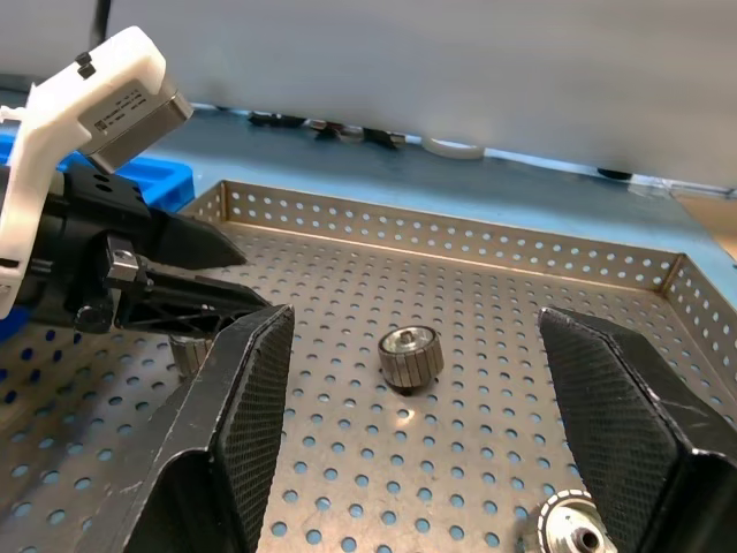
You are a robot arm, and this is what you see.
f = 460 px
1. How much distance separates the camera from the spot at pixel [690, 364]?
0.303 m
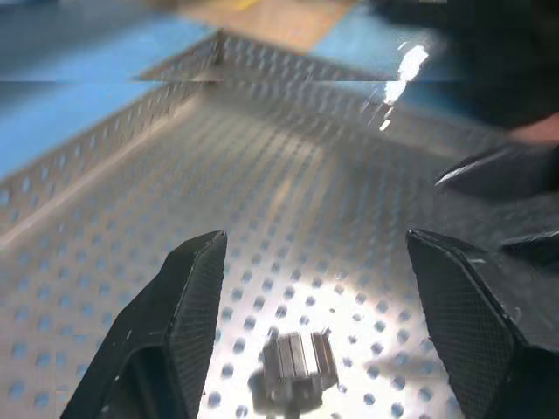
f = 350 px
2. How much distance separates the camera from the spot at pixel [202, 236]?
0.098 m
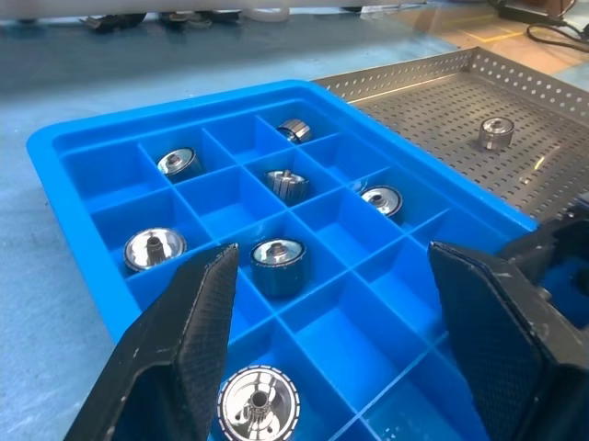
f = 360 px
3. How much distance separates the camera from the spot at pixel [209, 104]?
0.276 m
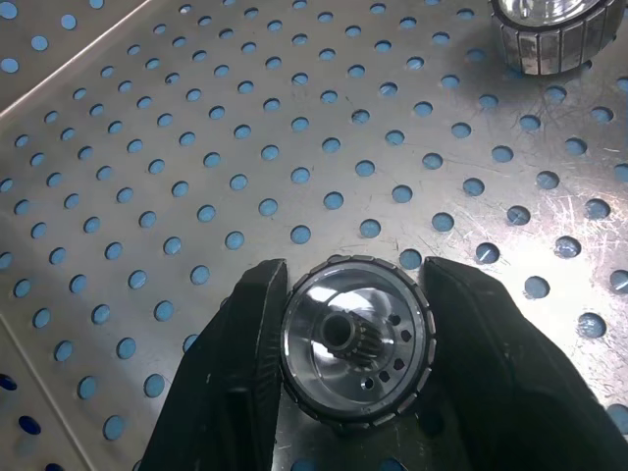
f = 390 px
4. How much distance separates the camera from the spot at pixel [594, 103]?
0.118 m
